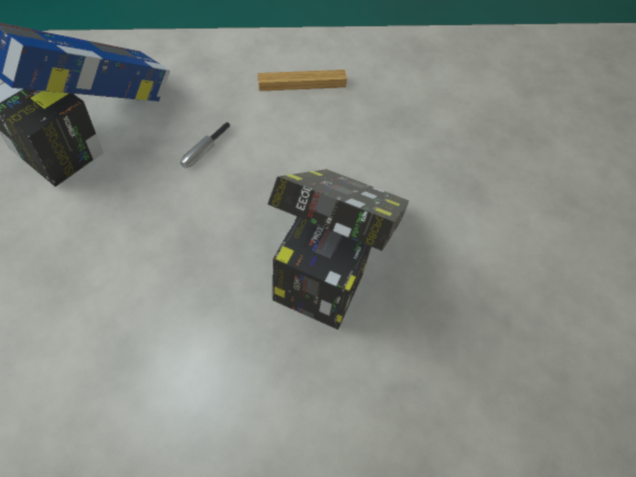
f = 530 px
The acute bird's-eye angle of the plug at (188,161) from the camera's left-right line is 56 degrees.
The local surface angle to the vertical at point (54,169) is 0 degrees.
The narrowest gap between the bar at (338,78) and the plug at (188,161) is 6cm.
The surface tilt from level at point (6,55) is 51 degrees.
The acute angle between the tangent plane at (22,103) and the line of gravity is 90 degrees.
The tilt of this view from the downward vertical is 33 degrees.
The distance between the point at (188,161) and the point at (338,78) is 20cm.
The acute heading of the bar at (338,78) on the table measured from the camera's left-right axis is 7 degrees.
